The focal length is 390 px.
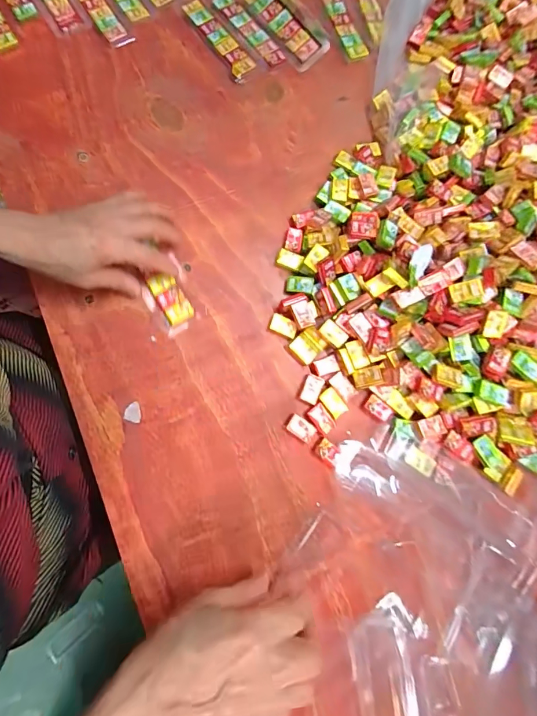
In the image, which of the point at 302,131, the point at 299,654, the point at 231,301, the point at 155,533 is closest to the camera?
the point at 299,654

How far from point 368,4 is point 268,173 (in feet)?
0.93

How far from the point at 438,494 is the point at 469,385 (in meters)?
0.10

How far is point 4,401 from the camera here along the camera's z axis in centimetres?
27.4

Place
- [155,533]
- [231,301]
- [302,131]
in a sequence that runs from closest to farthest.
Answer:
[155,533] → [231,301] → [302,131]

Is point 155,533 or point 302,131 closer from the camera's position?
point 155,533

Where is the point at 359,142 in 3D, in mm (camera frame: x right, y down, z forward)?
(103, -253, 443)

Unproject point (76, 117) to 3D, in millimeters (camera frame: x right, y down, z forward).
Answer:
(-212, -265, 366)

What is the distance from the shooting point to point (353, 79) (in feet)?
1.48

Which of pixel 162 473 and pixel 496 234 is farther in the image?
pixel 496 234

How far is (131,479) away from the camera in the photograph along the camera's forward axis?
13.54 inches

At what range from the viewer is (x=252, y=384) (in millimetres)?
379

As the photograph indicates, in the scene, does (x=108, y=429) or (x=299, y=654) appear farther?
(x=108, y=429)

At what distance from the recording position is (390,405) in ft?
1.31

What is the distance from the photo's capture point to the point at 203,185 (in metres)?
0.40

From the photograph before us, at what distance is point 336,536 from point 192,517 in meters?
0.13

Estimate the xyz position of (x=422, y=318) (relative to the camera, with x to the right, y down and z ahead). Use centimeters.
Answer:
(14.0, -4.1, 39.3)

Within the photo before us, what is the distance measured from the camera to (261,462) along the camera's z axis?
1.218ft

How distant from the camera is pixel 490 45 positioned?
0.47 meters

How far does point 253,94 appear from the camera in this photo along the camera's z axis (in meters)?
0.42

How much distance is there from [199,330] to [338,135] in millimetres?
285

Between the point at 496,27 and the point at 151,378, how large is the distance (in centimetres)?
60.4

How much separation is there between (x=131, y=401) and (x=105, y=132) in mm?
292
